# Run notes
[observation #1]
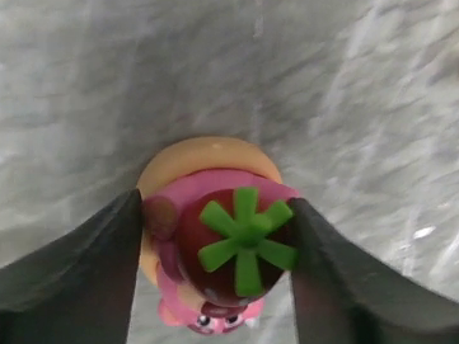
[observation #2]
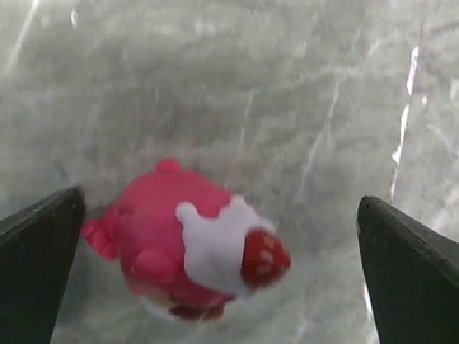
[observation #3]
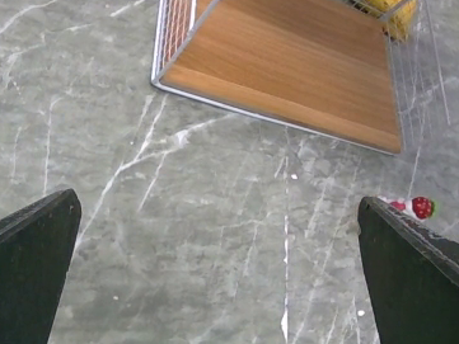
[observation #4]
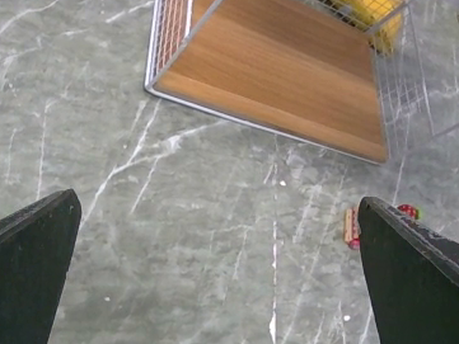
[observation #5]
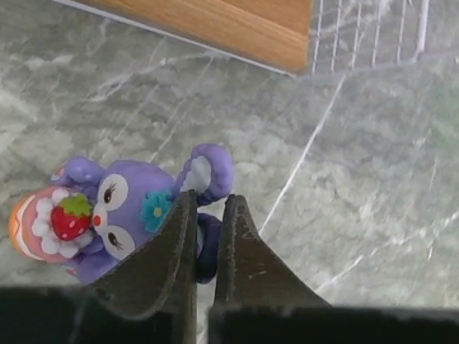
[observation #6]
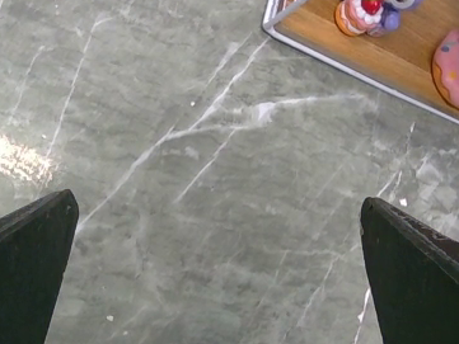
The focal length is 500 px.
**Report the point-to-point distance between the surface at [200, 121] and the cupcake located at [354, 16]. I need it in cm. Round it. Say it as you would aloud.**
twelve centimetres

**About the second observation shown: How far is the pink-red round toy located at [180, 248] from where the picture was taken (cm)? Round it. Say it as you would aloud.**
eleven centimetres

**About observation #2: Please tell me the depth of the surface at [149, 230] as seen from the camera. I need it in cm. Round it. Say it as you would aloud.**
twelve centimetres

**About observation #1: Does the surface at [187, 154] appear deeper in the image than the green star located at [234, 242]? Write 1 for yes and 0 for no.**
1

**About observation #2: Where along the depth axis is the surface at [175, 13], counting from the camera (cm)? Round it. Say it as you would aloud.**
fifteen centimetres

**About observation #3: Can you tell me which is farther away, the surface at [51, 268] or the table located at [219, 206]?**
the table located at [219, 206]

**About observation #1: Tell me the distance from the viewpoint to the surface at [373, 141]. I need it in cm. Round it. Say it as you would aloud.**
nineteen centimetres

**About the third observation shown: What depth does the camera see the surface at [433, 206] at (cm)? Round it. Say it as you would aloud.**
forty-seven centimetres

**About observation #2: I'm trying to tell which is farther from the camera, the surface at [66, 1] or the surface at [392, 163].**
the surface at [392, 163]

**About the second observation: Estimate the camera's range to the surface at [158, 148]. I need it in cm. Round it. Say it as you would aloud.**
sixteen centimetres

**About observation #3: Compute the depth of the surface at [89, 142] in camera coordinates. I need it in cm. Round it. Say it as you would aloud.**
forty centimetres

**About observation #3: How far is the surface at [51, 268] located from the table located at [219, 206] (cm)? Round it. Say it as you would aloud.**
thirty-one centimetres

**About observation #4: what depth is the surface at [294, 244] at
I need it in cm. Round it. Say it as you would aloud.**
forty-eight centimetres

